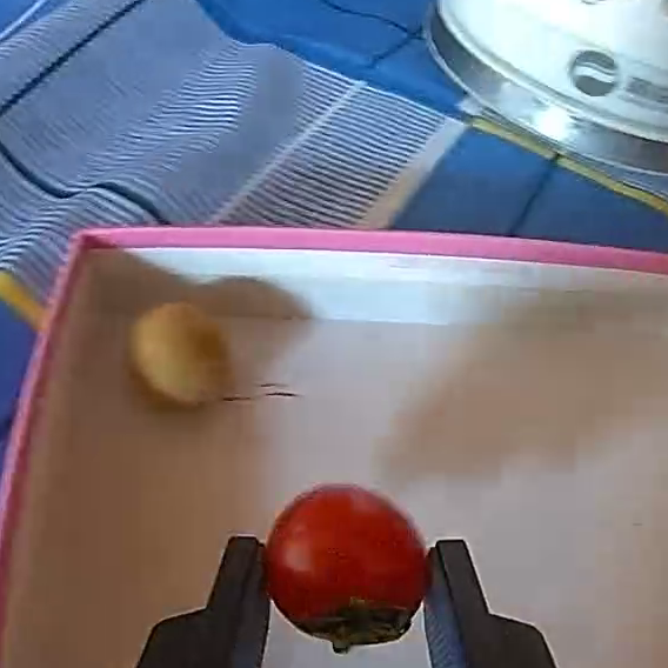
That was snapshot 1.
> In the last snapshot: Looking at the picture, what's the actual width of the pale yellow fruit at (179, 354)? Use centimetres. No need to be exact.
2 cm
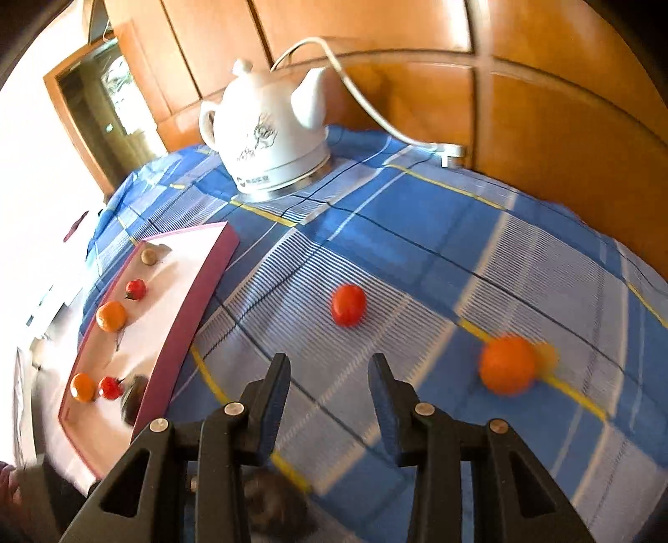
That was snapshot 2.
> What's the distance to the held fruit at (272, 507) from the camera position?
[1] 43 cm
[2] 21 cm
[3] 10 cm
3
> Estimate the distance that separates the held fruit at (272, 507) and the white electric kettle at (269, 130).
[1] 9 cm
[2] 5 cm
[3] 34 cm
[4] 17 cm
3
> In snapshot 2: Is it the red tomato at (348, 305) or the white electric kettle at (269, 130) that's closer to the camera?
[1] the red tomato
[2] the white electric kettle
1
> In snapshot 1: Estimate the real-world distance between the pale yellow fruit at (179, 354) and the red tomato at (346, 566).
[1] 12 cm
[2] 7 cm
2
